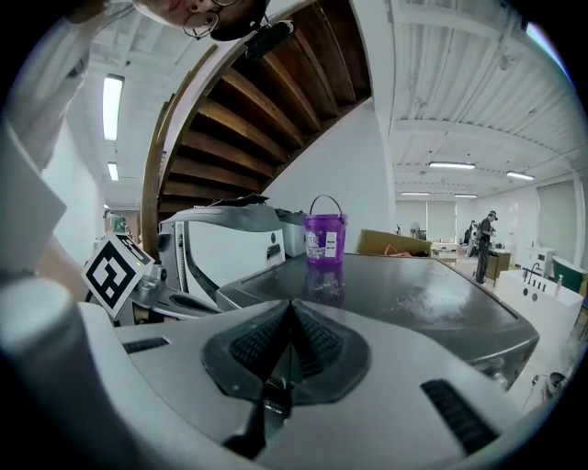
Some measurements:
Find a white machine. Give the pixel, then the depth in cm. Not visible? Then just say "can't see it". [230, 250], 50 cm
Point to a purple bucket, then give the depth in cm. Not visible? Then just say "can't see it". [324, 241], 45 cm
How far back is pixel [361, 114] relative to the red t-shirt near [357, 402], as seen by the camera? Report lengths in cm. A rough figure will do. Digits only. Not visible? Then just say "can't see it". can't see it
